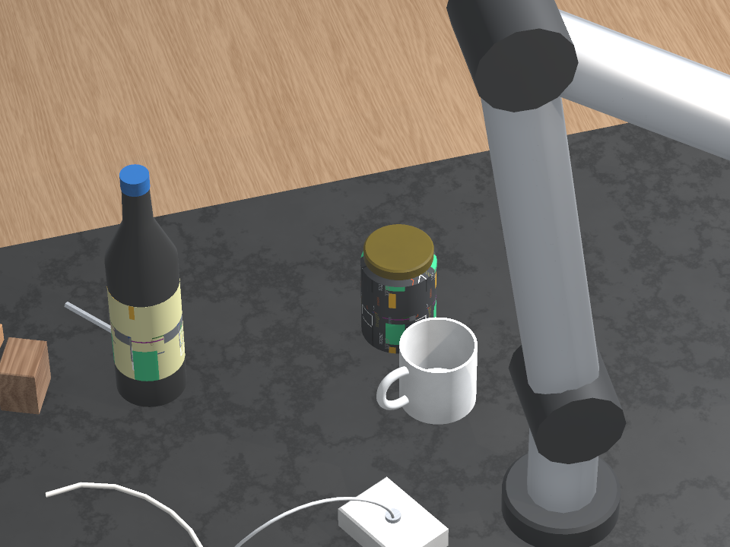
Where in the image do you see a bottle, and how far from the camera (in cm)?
(144,300), 303.2 cm

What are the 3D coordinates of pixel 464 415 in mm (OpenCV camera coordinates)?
(106, 151, 3129)

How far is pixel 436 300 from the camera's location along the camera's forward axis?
318.3cm

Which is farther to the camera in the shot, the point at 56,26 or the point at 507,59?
the point at 56,26

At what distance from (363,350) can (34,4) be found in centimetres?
183.6

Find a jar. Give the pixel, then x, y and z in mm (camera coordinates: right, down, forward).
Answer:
(396,283), at (33, 11, 3119)

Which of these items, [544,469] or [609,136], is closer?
[544,469]

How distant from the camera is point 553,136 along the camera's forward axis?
2.627m

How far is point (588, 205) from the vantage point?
3365 mm

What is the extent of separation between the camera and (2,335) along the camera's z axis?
3209 millimetres

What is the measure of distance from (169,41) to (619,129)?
1493mm

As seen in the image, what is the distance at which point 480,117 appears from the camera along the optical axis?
4.661 m

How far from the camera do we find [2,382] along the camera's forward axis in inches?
122.37

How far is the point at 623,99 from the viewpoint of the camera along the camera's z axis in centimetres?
257.7

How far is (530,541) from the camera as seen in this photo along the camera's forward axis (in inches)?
117.78

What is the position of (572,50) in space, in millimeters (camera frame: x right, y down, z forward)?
(178, -192, 2535)

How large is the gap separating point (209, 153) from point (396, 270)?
1532 millimetres

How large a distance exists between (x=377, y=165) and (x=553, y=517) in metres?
1.664

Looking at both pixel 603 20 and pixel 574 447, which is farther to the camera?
pixel 603 20
